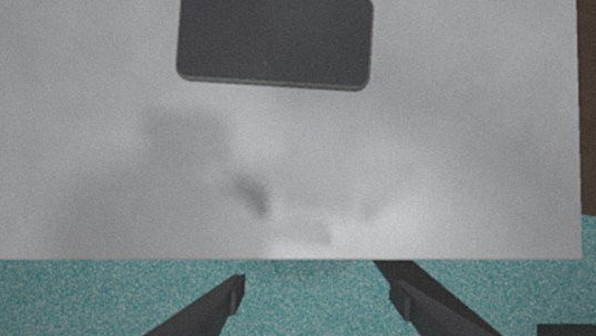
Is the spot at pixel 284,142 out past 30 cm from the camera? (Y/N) N
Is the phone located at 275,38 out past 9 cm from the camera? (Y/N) Y
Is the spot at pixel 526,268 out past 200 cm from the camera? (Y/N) N
